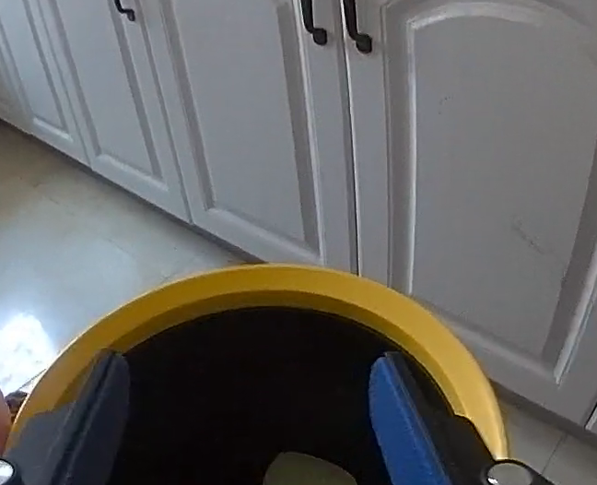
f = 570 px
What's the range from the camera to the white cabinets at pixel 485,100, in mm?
About 521mm
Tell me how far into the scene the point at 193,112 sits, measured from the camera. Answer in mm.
About 885mm
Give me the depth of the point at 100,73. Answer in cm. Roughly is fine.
About 102cm
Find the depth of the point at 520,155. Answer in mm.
About 530mm
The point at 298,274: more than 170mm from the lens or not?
Yep
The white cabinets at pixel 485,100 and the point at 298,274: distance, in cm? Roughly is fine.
About 29cm
